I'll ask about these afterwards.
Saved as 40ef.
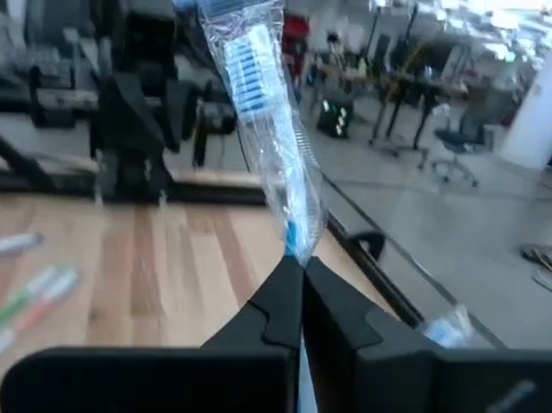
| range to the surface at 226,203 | 73 cm |
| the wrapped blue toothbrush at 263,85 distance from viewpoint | 12 cm |
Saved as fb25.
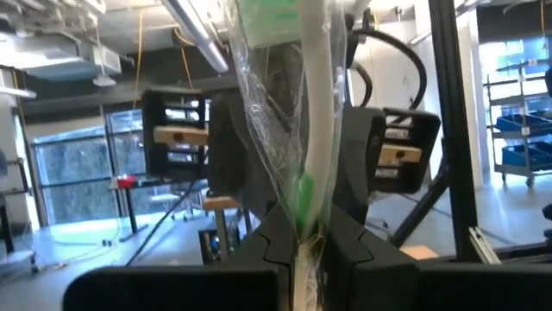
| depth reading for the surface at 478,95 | 392 cm |
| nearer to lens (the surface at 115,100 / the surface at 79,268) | The surface at 79,268 |
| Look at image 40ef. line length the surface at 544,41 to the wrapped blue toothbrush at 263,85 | 651 cm |
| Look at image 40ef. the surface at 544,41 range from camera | 508 cm |
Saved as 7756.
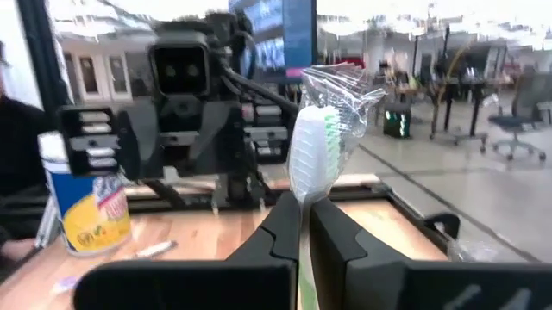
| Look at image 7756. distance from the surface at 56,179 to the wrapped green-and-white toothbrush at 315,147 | 51 cm |
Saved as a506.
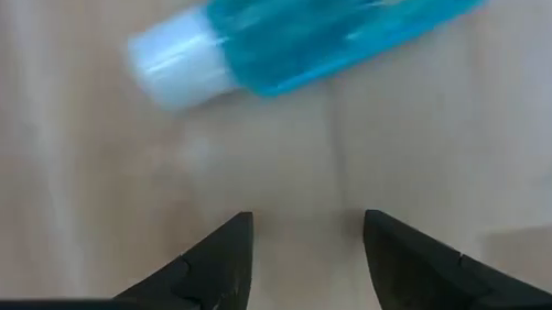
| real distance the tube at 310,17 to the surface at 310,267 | 7 cm |
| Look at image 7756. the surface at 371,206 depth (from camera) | 67 cm |
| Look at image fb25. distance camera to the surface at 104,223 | 440 cm |
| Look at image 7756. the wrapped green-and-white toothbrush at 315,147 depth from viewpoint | 9 cm |
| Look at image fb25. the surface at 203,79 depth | 434 cm |
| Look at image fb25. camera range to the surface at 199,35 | 302 cm |
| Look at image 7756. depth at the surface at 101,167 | 23 cm |
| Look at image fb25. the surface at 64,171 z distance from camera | 445 cm |
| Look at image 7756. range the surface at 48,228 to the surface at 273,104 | 56 cm |
